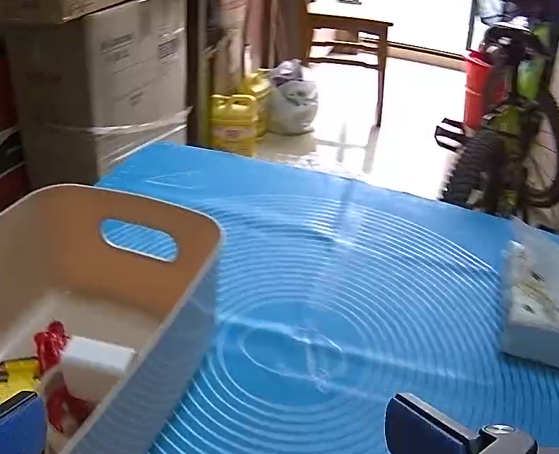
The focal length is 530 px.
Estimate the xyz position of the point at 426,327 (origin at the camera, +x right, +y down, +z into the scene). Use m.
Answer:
(0.148, 0.097, 0.509)

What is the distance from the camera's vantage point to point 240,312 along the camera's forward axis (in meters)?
0.507

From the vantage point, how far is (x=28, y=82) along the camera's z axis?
1.060 metres

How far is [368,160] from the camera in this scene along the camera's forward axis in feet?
6.105

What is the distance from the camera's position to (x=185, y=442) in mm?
378

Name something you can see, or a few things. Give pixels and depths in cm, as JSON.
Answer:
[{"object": "blue mat", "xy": [334, 346], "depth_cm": 47.9}, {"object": "tissue pack", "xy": [547, 307], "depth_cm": 45.9}, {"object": "white charger", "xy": [96, 364], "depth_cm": 33.1}, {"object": "beige bin", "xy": [156, 339], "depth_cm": 31.0}, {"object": "bicycle", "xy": [511, 119], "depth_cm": 103.5}]

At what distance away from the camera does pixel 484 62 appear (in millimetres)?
2039

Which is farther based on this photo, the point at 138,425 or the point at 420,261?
the point at 420,261

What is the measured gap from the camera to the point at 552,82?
71.75 inches

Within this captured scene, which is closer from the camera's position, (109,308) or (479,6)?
(109,308)

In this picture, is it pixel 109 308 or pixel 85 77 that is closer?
pixel 109 308

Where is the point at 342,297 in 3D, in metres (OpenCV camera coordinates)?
(0.064, 0.071, 0.538)

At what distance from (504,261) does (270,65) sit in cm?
164.8

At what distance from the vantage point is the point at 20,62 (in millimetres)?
1037

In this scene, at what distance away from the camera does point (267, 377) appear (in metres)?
0.442

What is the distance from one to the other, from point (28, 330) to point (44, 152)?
0.819 m

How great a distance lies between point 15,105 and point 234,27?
792mm

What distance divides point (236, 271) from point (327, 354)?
0.147 m
